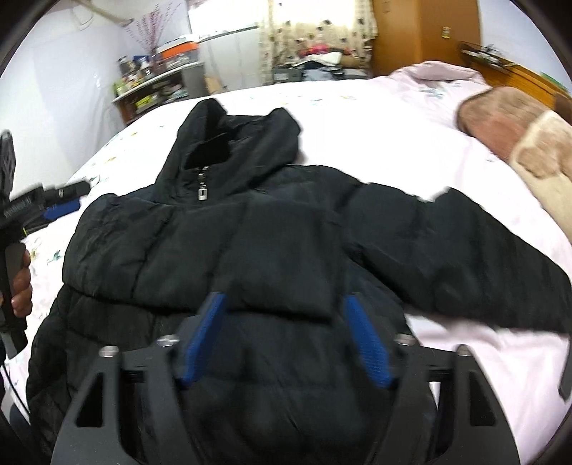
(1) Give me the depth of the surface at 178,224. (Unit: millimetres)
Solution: The camera is 236 mm from the surface at 178,224.
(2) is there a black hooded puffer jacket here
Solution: yes
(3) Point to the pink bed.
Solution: 375,118
